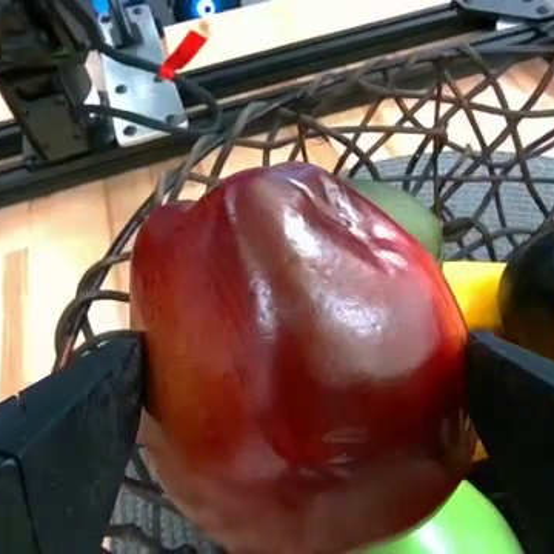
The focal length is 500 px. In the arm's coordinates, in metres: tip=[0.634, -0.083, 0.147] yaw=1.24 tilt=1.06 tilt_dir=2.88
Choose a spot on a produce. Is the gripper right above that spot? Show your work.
Produce: pixel (308, 436)
Where the gripper would land: (317, 358)
Error right in the picture: about -0.002 m
Error up in the picture: about -0.022 m
Picture right, in the arm's axes = (cos(yaw), sin(yaw)) = (cos(1.24), sin(1.24)) = (0.325, 0.946)
Picture up, in the arm's axes = (-sin(yaw), cos(yaw)) = (-0.946, 0.325)
Move = error right * picture right + error up * picture up = -0.002 * (0.325, 0.946) + (-0.022) * (-0.946, 0.325) = (0.020, -0.009) m
Target = tip + move = (0.634, -0.083) + (0.020, -0.009) = (0.654, -0.092) m
Length of the move = sqrt(0.020^2 + (-0.009)^2) = 0.022 m
Lined up (within 0.02 m)? 0.022 >= 0.02, so no
